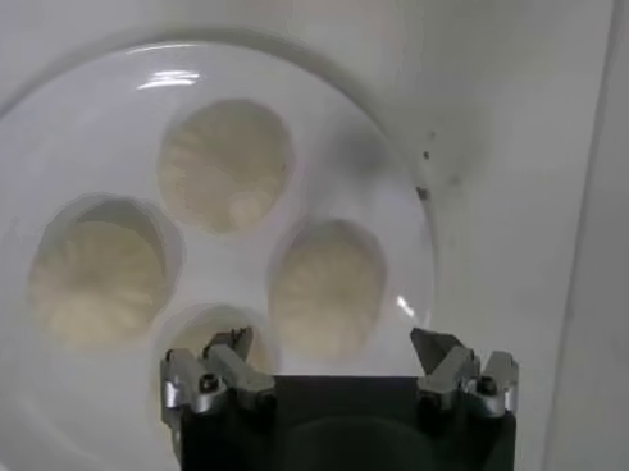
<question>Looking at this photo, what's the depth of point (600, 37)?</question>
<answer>about 33.7 centimeters</answer>
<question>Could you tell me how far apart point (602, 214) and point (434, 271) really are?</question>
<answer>about 15.8 centimeters</answer>
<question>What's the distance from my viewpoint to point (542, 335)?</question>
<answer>about 34.0 centimeters</answer>
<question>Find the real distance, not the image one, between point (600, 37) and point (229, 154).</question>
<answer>about 31.1 centimeters</answer>
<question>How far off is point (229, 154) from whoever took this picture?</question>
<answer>about 27.9 centimeters</answer>
